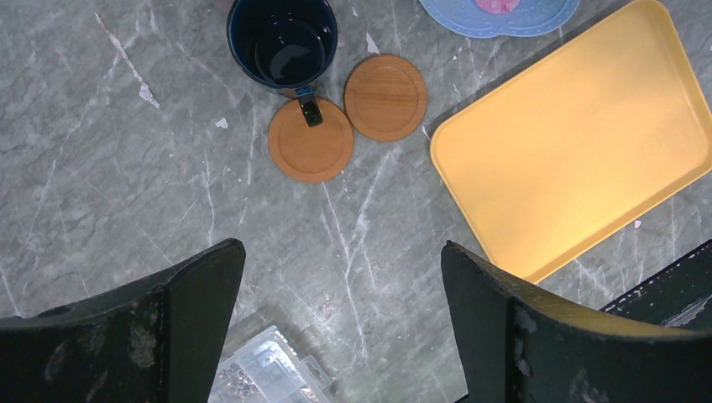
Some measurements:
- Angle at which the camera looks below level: 80 degrees
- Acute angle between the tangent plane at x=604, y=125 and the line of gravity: 90 degrees
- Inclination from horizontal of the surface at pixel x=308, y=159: 1 degree
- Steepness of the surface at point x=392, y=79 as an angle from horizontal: 2 degrees
